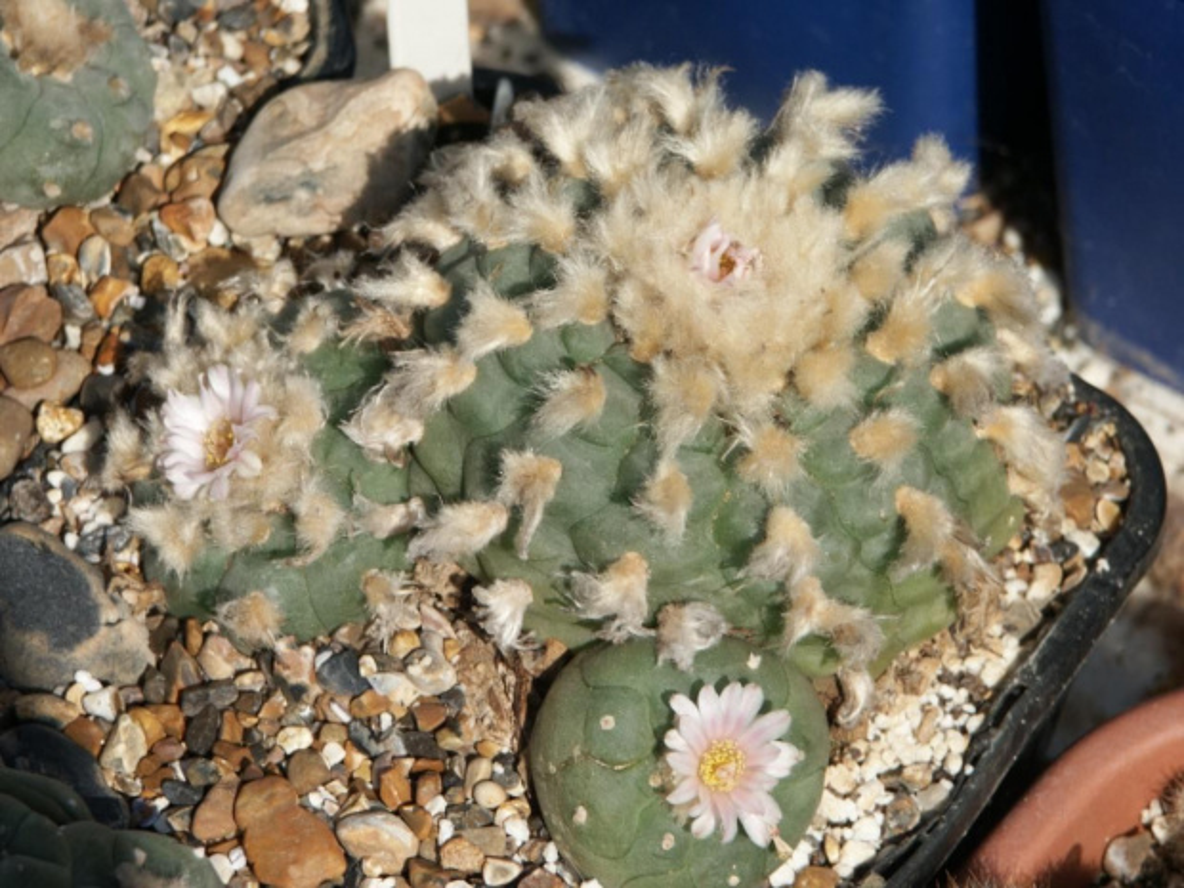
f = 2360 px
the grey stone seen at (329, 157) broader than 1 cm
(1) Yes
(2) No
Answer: (1) Yes
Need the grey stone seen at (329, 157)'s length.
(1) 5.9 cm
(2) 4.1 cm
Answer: (2) 4.1 cm
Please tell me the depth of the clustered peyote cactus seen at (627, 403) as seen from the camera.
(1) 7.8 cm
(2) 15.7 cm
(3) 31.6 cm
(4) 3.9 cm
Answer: (3) 31.6 cm
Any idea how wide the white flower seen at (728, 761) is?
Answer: 2.1 cm
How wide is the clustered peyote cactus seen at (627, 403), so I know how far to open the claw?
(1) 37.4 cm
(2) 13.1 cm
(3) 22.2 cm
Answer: (2) 13.1 cm
